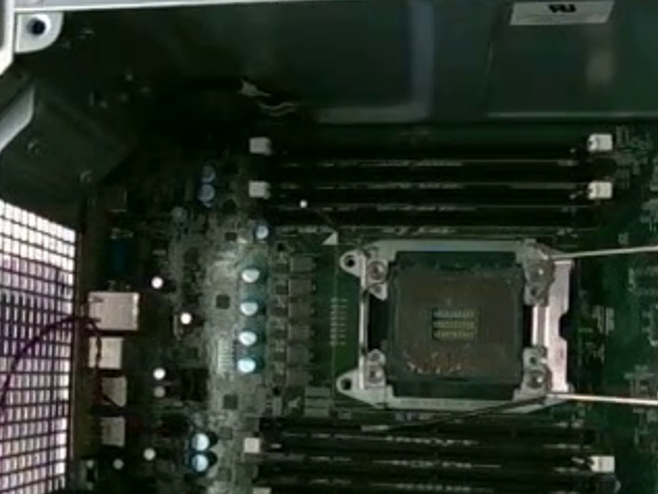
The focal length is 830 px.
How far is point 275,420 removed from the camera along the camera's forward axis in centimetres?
35.7

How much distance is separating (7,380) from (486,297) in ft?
0.65

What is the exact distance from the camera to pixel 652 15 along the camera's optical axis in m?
0.26

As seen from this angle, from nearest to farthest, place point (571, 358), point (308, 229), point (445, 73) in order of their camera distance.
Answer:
point (445, 73), point (571, 358), point (308, 229)

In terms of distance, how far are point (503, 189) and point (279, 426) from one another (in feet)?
0.47

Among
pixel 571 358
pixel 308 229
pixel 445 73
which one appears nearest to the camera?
pixel 445 73

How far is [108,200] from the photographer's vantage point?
36.4 cm

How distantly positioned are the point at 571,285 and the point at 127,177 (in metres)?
0.20

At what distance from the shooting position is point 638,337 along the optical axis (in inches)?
13.75

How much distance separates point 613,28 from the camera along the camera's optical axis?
0.27 meters

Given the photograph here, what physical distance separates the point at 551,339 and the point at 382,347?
0.232ft

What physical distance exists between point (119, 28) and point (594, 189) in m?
0.20

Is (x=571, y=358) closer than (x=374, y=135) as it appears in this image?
Yes

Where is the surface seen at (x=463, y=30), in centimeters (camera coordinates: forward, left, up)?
(27.9, -4.4, 7.1)

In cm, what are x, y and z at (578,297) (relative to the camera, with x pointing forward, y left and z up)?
(35.3, -10.6, -2.2)

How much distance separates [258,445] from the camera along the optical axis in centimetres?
35.0

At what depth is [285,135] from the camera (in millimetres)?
373

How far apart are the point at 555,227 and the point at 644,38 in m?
0.10

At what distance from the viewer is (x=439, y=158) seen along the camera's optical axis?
370mm

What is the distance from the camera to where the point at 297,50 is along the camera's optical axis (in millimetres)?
301

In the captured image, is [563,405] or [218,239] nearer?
[563,405]

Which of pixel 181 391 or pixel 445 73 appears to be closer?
pixel 445 73

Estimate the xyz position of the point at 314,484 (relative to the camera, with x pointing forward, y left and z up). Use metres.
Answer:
(0.353, 0.006, -0.104)
